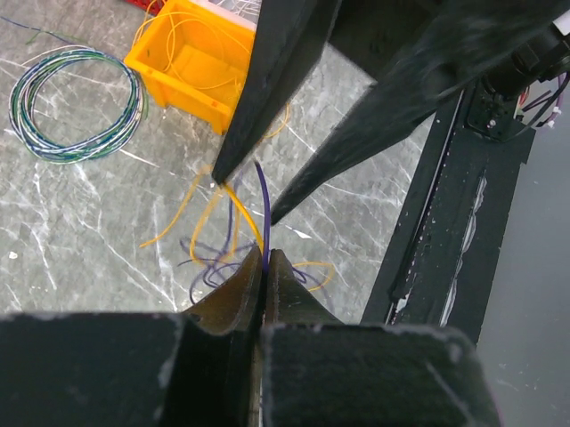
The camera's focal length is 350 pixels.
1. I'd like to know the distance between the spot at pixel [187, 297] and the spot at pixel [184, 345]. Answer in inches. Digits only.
16.7
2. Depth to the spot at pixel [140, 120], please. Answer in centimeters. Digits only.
48.4
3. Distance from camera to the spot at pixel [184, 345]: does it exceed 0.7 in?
Yes
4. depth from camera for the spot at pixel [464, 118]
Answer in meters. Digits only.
0.541
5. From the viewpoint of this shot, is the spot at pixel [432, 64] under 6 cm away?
No
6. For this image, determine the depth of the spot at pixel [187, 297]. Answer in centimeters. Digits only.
43.8
